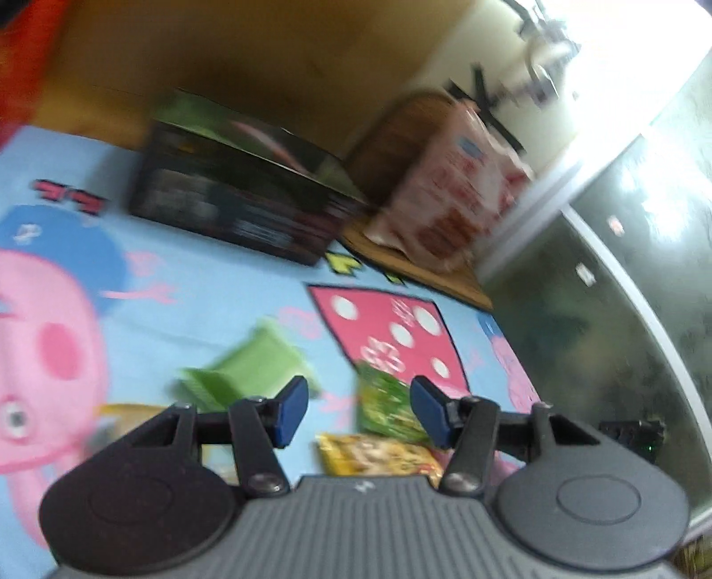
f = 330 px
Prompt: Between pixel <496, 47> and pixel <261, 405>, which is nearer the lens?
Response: Pixel <261, 405>

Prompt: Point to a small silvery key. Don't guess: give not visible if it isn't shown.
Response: not visible

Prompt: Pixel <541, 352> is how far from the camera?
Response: ~0.597 m

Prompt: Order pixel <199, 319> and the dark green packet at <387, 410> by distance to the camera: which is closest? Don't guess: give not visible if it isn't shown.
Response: Pixel <199, 319>

